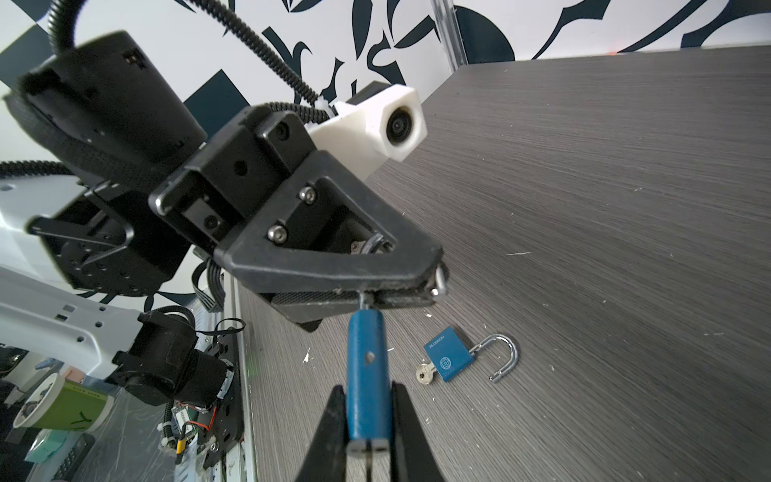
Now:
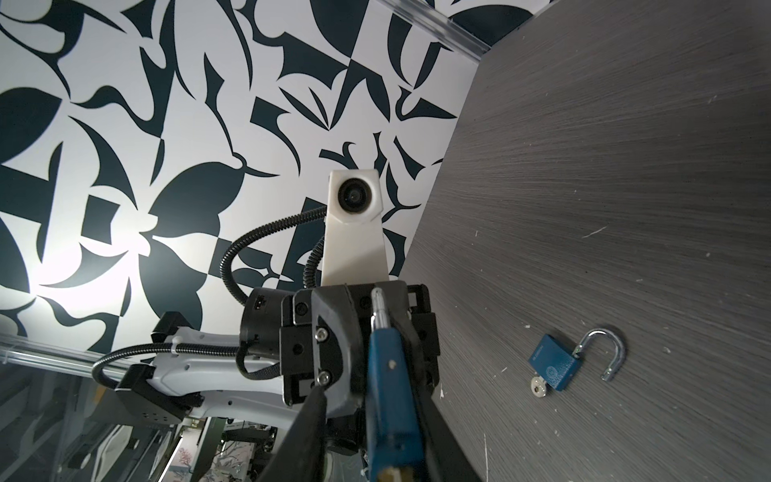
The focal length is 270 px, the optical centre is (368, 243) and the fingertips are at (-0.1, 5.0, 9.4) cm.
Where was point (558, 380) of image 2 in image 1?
[449, 371]
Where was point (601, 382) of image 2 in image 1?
[487, 382]
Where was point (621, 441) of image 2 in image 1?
[489, 438]
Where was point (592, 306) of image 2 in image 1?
[498, 315]
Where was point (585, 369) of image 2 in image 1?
[474, 367]
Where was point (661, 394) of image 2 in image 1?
[537, 403]
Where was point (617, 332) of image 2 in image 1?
[515, 342]
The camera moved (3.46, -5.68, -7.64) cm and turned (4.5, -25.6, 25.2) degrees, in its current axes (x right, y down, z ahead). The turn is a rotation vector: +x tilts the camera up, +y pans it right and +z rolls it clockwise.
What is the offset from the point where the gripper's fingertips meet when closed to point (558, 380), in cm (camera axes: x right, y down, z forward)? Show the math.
In image 1: (449, 371)
Lens distortion: small
Without the rotation = (449, 371) rotated by (-4.5, 25.6, -25.2) degrees = (701, 350)
Parallax in x = 701 - 558 = 143 px
Pixels from centre = 701 - 368 = 333 px
Depth = (focal length × move right - pixels from centre × move ahead) / parallax = (270 × 3.46 - 333 × (-7.64)) / 143 = (934.2 - (-2544.12)) / 143 = 3478.32 / 143 = 24.3 cm
Right of the camera ≈ 17.2 cm
Down from the camera ≈ 11.5 cm
Offset = (right, down, depth) - fingertips = (17.2, 11.5, 24.3) - (-0.1, 5.0, 9.4) = (17.3, 6.5, 14.9) cm
Between the fingers? no
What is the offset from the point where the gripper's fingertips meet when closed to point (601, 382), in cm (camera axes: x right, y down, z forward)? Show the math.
In image 1: (487, 382)
Lens distortion: small
Without the rotation = (487, 382) rotated by (-4.5, 25.6, -25.2) degrees = (789, 351)
Parallax in x = 789 - 601 = 188 px
Pixels from centre = 789 - 368 = 421 px
Depth = (focal length × move right - pixels from centre × move ahead) / parallax = (270 × 3.46 - 421 × (-7.64)) / 188 = (934.2 - (-3216.44)) / 188 = 4150.64 / 188 = 22.1 cm
Right of the camera ≈ 19.2 cm
Down from the camera ≈ 10.6 cm
Offset = (right, down, depth) - fingertips = (19.2, 10.6, 22.1) - (-0.1, 5.0, 9.4) = (19.3, 5.6, 12.7) cm
Between the fingers? no
